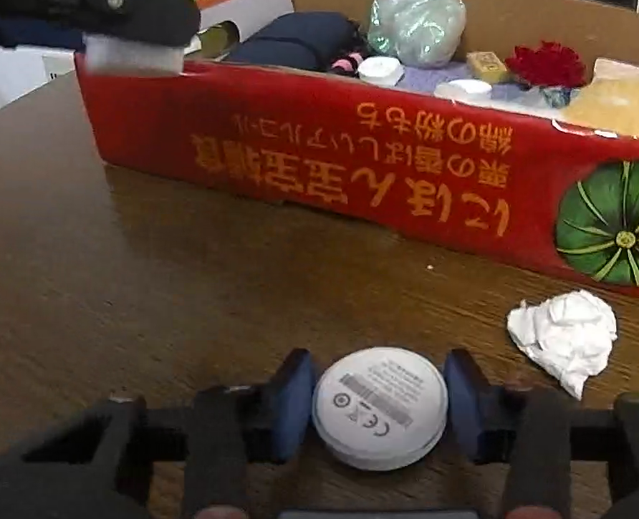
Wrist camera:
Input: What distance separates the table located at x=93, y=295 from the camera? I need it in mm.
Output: 212
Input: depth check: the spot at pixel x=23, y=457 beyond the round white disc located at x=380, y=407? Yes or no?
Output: No
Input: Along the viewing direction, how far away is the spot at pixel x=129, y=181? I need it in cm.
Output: 28.2
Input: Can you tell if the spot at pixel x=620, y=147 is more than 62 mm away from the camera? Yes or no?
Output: Yes
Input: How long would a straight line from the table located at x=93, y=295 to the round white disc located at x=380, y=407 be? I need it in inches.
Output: 5.6
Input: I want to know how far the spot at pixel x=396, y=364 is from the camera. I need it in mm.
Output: 132
